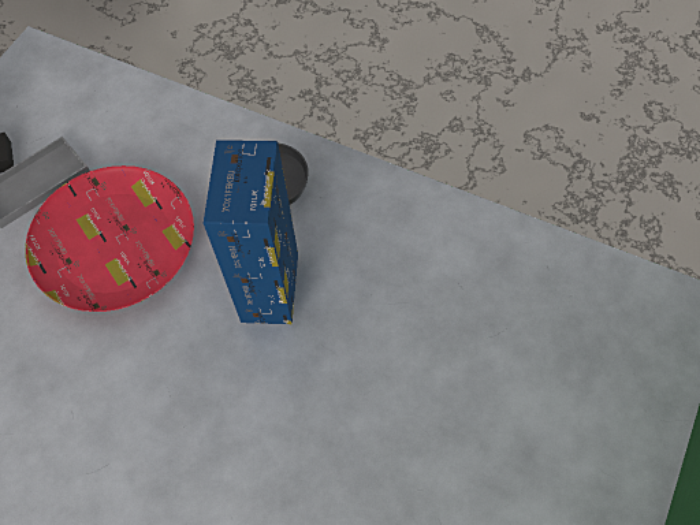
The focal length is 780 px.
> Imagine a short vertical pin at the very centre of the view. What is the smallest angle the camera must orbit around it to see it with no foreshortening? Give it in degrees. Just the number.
62
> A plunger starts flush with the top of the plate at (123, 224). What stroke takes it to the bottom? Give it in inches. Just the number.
0.6
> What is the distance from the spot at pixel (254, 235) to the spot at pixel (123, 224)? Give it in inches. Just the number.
12.4
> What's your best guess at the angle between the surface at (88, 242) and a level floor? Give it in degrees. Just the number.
0
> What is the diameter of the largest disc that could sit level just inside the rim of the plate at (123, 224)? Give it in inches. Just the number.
7.9
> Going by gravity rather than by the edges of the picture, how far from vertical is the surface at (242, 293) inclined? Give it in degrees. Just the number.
0
